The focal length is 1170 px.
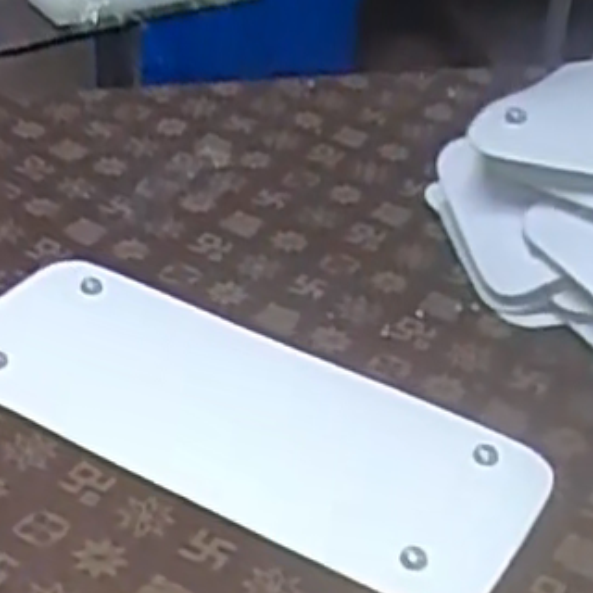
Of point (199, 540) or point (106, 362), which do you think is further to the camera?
point (106, 362)

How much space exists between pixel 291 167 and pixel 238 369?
189 millimetres

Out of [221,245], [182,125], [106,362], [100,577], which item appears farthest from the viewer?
[182,125]

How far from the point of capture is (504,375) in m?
0.610

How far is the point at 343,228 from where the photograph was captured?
71.5 centimetres

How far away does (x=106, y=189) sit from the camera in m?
0.720

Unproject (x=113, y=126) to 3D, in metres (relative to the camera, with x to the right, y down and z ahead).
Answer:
(-0.117, -0.108, 0.761)

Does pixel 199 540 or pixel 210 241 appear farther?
pixel 210 241

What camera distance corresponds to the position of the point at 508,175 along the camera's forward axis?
2.166ft

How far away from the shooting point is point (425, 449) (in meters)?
0.557

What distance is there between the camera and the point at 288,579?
0.490m

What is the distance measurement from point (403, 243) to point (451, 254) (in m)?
0.029

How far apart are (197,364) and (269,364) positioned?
37 millimetres

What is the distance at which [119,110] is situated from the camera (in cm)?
77.0

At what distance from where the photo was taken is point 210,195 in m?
0.730

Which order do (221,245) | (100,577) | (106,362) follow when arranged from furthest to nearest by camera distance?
(221,245) > (106,362) > (100,577)

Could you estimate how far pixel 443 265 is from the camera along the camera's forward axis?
2.225 feet

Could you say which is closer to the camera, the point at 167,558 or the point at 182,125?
the point at 167,558

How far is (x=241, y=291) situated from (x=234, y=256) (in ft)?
0.099

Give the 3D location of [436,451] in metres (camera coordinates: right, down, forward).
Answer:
(0.067, 0.074, 0.556)

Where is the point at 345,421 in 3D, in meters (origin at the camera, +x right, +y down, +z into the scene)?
(0.024, 0.061, 0.566)

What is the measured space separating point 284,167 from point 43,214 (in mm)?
155
